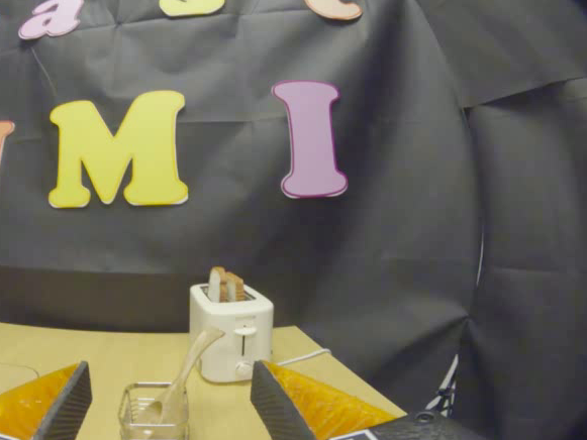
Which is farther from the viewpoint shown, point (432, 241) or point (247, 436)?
point (432, 241)

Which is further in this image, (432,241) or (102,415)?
(432,241)

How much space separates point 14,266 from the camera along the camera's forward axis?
60.2cm

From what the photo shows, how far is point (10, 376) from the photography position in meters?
0.355

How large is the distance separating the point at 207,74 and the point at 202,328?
65.3 cm

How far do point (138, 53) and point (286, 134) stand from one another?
46.0 centimetres

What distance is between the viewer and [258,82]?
0.742 metres

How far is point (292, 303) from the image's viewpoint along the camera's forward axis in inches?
31.06

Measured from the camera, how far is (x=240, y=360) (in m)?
0.499

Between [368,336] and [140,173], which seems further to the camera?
[368,336]

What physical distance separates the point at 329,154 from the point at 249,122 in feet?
0.649

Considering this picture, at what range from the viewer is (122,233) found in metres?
0.676

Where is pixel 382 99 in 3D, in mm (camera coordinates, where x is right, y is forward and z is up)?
(250, 779, 335)

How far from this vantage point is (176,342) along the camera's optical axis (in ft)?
2.203

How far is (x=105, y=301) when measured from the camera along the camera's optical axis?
0.669 meters

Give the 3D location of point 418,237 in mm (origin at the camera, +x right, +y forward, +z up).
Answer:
(313, 775, -39)

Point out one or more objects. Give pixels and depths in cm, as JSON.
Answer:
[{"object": "chopstick holder", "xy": [154, 439], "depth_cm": 23.4}]

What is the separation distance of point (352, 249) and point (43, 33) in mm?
1146
